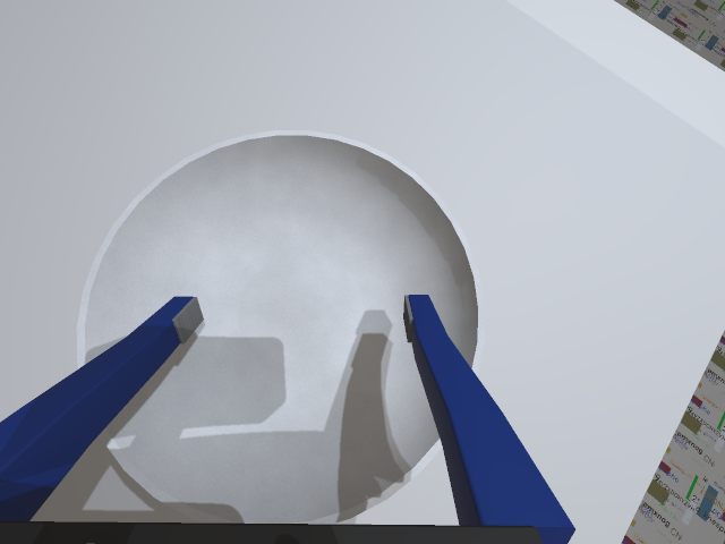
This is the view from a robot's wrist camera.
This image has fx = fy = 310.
Question: I'm wondering how far the bowl at x=281, y=326 is from the point at x=468, y=160. Tell me briefly.
Answer: Best guess: 161 mm.

Question: Can you tell how far the point at x=677, y=54 is from the camera? Answer in a sentence.
Answer: The depth is 243 mm.

Question: Between the bowl at x=281, y=326 and the point at x=259, y=18, how much farther out is the latter? Tell me briefly.
Answer: Close to 55 mm.

Question: Give the depth of the point at x=687, y=14 relative to the camera. Tell me briefly.
Answer: Close to 1493 mm.

Question: What's the distance to the point at x=442, y=188 from the camera position? Answer in a sentence.
Answer: The camera is 200 mm from the point at x=442, y=188.

Question: Camera distance of the point at x=179, y=100? Answer in a sentence.
Answer: Its depth is about 202 mm.

Question: Need depth of the point at x=468, y=160 from the camera. Tell me briefly.
Answer: Approximately 207 mm.

